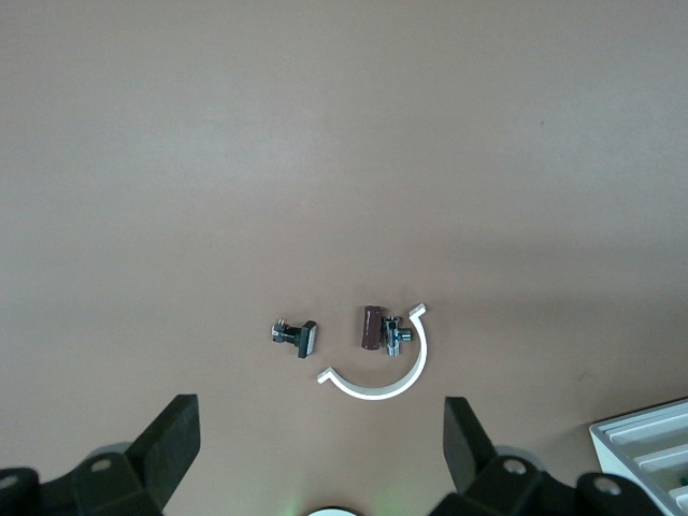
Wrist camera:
Does pixel (547, 470) lie beyond 200 centimetres of the camera?
A. No
B. Yes
A
Distance from pixel (547, 470) to pixel (362, 423)?
A. 30 centimetres
B. 17 centimetres
A
Pick the nearer of pixel (507, 461) and pixel (362, 423).
A. pixel (507, 461)
B. pixel (362, 423)
A
